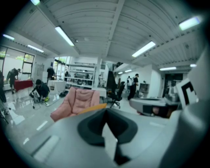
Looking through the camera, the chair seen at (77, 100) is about 0.9 m away.
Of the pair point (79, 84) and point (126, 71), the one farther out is point (126, 71).
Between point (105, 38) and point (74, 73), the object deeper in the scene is point (74, 73).
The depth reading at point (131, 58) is 3.0 m.
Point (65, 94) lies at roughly 2.2 m from the camera.
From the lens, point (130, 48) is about 2.0 m away.
